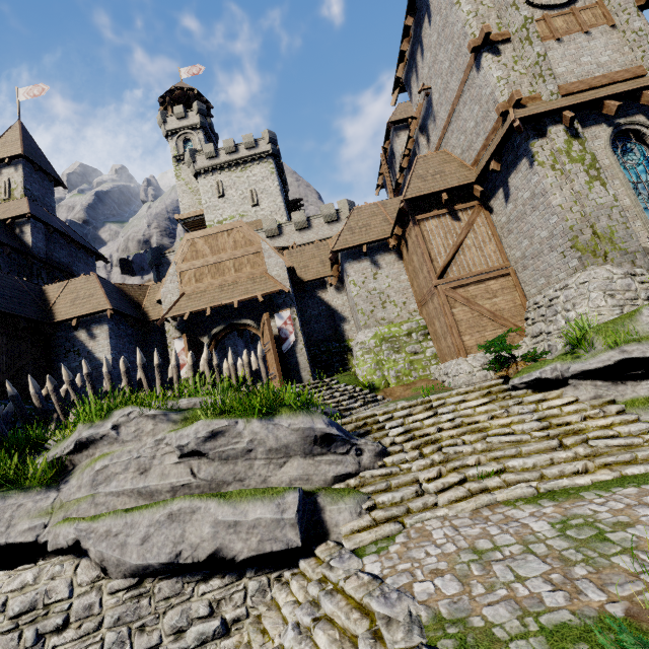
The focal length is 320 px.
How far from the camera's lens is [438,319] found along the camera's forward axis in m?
13.2

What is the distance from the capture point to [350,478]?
25.1 ft

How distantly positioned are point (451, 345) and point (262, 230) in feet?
83.0

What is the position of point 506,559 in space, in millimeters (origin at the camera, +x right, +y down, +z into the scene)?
(2564, 3306, 4570)

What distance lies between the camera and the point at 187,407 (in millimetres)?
8555

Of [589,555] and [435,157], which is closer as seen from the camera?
[589,555]

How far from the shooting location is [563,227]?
9797 mm

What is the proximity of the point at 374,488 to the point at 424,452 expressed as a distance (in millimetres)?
1713

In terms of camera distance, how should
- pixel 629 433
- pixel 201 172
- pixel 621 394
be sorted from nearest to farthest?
pixel 629 433 < pixel 621 394 < pixel 201 172

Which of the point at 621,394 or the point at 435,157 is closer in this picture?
the point at 621,394

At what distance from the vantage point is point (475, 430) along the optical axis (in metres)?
8.38

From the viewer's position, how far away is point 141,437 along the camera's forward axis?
720cm

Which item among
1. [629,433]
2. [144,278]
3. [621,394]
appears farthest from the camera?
[144,278]

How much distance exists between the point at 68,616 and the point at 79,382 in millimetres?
6486

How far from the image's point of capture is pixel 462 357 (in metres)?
11.8

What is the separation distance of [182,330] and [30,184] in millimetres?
22550

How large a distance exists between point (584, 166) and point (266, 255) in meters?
12.7

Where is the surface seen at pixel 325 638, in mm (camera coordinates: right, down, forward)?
(7, 4258, 4402)

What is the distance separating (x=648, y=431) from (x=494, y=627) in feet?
20.8

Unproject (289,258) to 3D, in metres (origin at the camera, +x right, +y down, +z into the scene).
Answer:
(-2.22, -4.21, 20.58)

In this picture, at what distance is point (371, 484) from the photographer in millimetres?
7430

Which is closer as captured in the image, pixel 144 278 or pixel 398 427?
pixel 398 427

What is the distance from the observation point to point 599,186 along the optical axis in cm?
964
